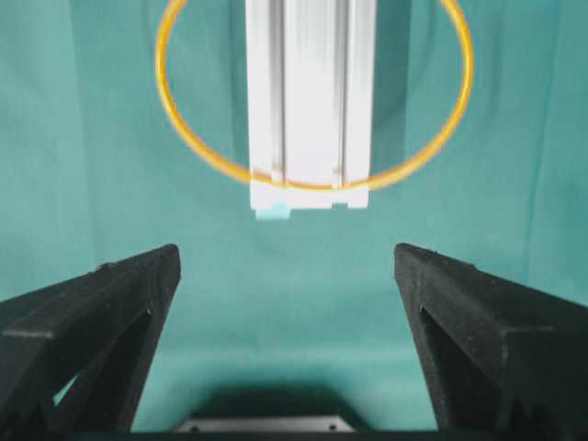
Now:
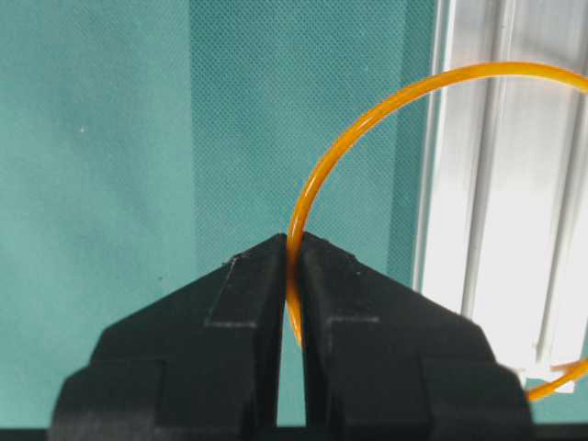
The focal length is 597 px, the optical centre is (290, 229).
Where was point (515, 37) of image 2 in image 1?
out of view
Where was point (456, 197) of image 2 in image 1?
[264, 36]
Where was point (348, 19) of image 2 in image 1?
out of view
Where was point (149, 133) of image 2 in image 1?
out of view
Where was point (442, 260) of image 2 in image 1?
[261, 90]
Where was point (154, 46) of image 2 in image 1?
out of view
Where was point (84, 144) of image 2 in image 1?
out of view
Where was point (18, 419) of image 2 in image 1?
out of view
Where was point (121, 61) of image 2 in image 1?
out of view
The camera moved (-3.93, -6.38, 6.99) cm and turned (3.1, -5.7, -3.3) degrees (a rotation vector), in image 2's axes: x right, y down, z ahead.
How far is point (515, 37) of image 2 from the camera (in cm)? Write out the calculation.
Same point in image 1: out of view, so can't triangulate
Estimated depth ≈ 18.5 cm
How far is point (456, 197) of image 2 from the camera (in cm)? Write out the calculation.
Same point in image 1: (264, 36)
Lens distortion: small
Corrected for the turn = (264, 36) rotated by (-3.1, 5.7, 3.3) degrees = (333, 71)
Shift in y = 71 − 197 = -126 px
Pixels from centre = 71 − 229 = -158 px
Depth = (focal length × move down − pixels from centre × move ahead) / shift = (597 × (-6.38) − (-158) × 6.99) / (-126) = (-3808.86 − (-1104.42)) / (-126) = -2704.44 / (-126) = 21.5 cm
